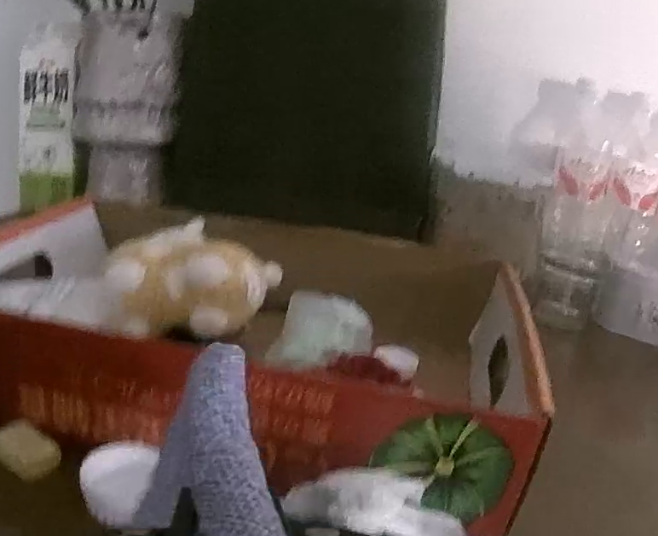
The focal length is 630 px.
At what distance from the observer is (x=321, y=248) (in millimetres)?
469

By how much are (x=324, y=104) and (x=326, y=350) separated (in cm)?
33.0

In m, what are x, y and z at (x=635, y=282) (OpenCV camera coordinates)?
(0.292, 0.006, 0.552)

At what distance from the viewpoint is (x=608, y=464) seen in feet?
1.130

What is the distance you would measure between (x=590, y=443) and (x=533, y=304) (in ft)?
0.734

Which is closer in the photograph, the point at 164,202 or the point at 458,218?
the point at 458,218

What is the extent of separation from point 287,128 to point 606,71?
1.178ft

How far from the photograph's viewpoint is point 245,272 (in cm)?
35.6

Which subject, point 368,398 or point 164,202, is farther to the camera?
point 164,202

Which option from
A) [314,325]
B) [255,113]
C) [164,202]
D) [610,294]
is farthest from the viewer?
[164,202]

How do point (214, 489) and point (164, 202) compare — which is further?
point (164, 202)

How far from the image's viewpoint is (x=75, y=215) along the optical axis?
463mm

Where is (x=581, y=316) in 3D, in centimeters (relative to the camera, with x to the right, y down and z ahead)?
(23.5, 3.8, 55.4)

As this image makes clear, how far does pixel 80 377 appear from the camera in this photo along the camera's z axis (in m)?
0.268

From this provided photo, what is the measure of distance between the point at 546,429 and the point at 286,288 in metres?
0.275

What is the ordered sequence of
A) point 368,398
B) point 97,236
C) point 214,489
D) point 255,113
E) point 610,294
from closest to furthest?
point 214,489
point 368,398
point 97,236
point 610,294
point 255,113

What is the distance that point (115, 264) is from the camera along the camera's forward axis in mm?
359

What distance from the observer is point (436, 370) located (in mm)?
426

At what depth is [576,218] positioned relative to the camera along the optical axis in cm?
60.4

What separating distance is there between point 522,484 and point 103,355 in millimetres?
187

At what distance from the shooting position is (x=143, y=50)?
0.625 m

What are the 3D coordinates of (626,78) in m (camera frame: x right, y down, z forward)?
(0.334, -0.216, 0.628)

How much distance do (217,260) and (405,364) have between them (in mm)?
142
